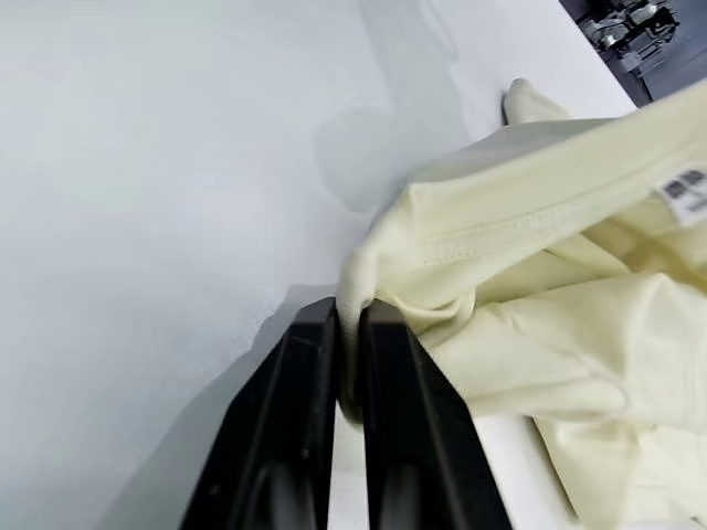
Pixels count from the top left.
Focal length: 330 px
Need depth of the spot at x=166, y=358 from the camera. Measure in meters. About 0.084 m.
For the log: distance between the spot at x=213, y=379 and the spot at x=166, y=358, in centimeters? About 1.3 cm.
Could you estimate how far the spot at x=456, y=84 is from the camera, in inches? About 9.2 in.
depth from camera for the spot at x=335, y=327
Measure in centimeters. About 7.9 cm.
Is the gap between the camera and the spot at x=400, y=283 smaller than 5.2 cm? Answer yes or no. No.
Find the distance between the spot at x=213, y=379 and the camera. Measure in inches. About 3.5 in.
